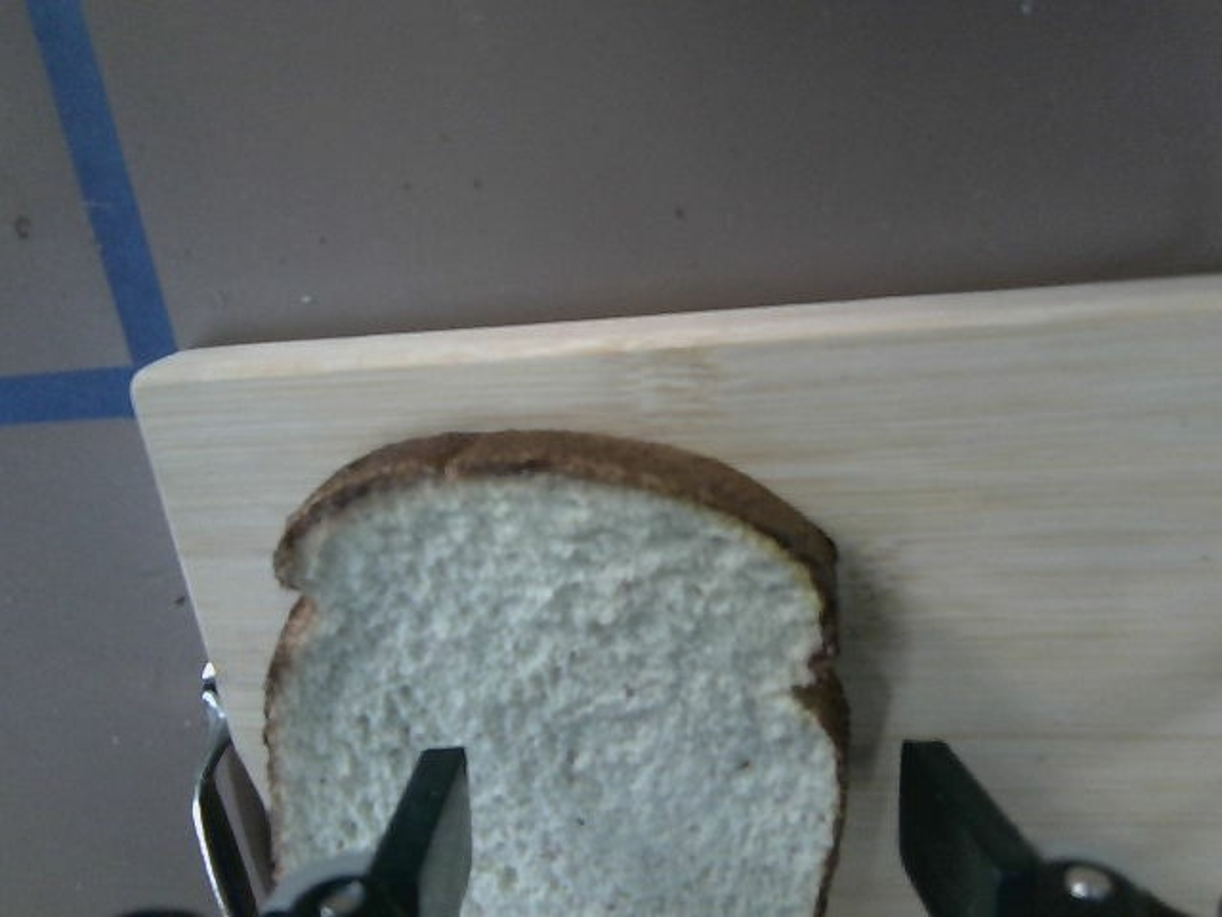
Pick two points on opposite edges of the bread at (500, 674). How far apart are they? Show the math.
True span ≈ 9.4 cm
Opposite edges: (270, 674), (833, 674)
Apparent span = 833 − 270 = 563 px
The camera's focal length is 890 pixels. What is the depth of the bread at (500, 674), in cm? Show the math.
Distance = focal length × true span ÷ apparent span = 890 × 9.4 ÷ 563 = 14.9 cm
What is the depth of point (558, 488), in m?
0.131
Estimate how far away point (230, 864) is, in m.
0.205
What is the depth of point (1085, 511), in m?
0.135
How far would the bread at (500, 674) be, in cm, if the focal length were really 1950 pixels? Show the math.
Distance = focal length × true span ÷ apparent span = 1950 × 9.4 ÷ 563 = 32.6 cm
